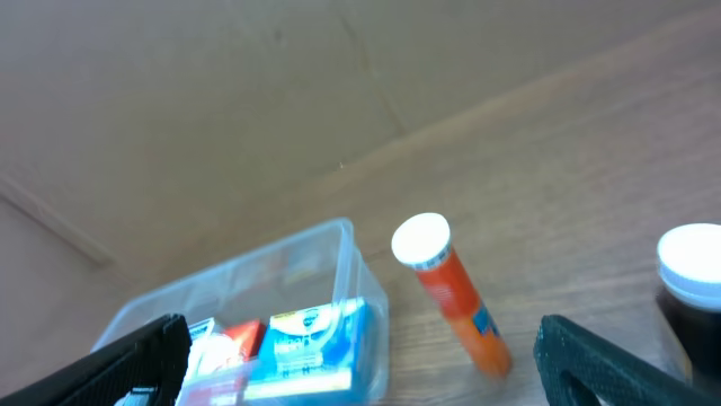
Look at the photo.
need distance pixel (359, 156) to pixel (212, 19)
(in cm) Number only. Answer: 31.1
whats closer to the camera pixel (507, 147) or the orange tube
(Use "can't see it" if it's out of view.) Answer: orange tube
Give a pixel on the dark bottle, and its distance along the optical axis in cm. (Use "can't see it" if it's out of view.) Answer: (693, 268), 14.6 centimeters
